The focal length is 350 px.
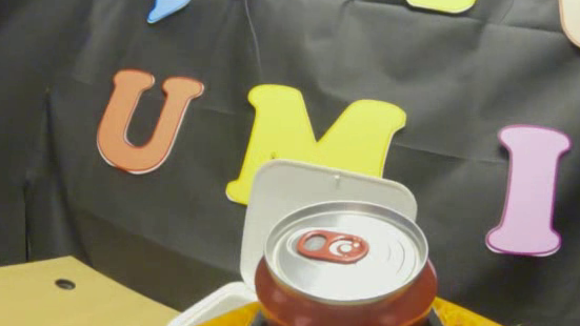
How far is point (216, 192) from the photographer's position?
756mm

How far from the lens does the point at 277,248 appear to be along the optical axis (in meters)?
0.114

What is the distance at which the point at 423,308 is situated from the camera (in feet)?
0.330

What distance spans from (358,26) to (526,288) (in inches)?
30.49

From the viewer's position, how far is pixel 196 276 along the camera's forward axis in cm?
73.0

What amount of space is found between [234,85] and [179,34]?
28.0 cm

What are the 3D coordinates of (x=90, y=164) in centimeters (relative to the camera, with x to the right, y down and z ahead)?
(-58.2, 1.0, 84.1)

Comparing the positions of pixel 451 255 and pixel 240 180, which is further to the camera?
pixel 240 180

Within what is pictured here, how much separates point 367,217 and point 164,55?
90.4cm

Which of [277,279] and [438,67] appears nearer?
[277,279]

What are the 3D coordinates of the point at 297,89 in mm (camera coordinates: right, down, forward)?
(13, -184, 733)

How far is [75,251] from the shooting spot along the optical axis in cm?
85.4

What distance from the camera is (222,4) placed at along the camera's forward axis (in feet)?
2.754

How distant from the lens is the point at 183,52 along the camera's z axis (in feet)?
2.766

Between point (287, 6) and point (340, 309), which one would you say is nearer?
point (340, 309)

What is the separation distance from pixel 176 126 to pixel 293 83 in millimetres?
318

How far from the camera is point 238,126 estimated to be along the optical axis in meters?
0.768
